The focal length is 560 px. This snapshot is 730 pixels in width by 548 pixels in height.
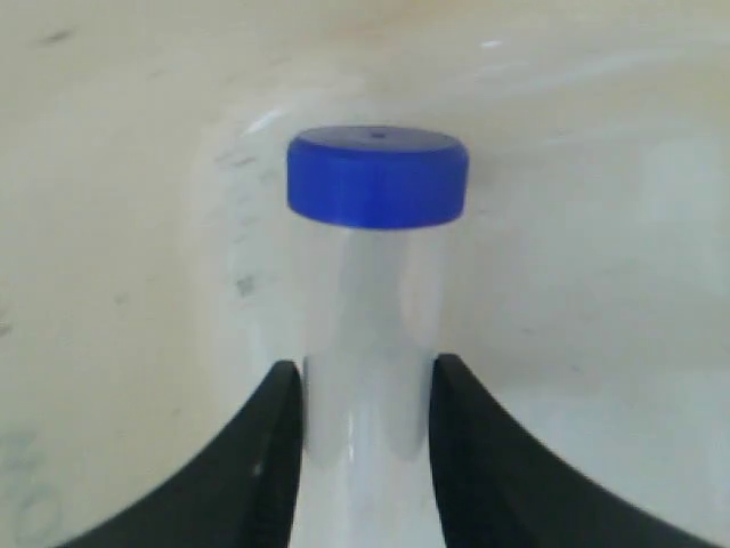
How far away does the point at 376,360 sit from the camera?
109 mm

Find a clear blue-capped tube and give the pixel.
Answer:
[376, 177]

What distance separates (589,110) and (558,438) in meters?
0.074

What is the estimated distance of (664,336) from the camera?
0.120 meters

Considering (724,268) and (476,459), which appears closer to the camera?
(476,459)

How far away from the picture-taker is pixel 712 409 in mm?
120

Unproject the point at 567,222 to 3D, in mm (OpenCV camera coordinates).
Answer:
(44, -6, 121)

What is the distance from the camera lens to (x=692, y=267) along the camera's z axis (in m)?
0.115

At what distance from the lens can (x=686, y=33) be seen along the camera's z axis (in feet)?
0.348

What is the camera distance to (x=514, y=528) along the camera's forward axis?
63mm

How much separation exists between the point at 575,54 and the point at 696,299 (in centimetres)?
5.6

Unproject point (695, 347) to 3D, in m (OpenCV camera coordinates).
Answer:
(0.069, 0.020, 0.118)

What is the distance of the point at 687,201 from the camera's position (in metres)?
0.113

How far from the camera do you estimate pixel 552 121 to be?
0.117 metres

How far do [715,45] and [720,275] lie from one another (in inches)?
1.75

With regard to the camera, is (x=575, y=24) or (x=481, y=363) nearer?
(x=575, y=24)

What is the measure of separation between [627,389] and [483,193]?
54 millimetres
